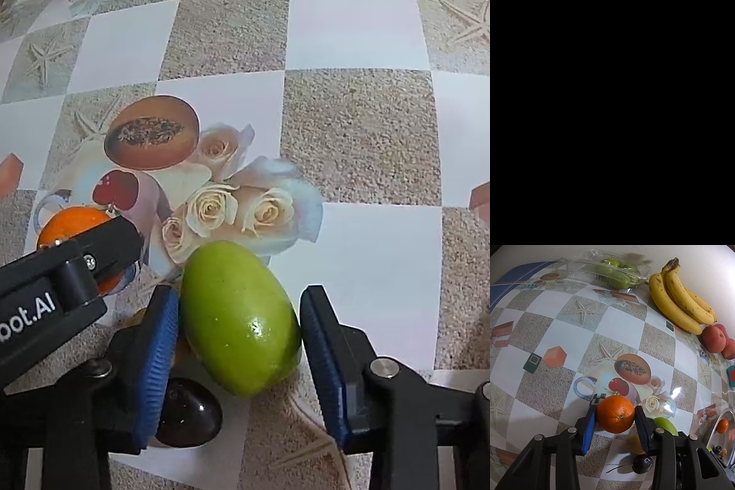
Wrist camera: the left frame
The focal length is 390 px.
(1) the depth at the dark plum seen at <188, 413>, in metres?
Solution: 0.12 metres
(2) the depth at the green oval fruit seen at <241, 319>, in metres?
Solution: 0.11 metres
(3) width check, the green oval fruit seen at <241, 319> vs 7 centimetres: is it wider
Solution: nope
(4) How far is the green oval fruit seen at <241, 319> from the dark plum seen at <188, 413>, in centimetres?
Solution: 4 centimetres
